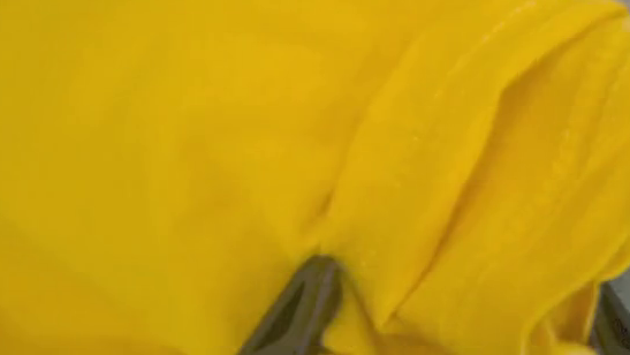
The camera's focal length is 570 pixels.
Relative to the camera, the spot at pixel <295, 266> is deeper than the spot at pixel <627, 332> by 2.7cm.
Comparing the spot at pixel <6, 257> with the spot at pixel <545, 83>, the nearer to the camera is the spot at pixel <545, 83>.
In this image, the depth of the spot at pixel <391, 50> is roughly 9.5cm.
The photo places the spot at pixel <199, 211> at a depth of 10.9cm.
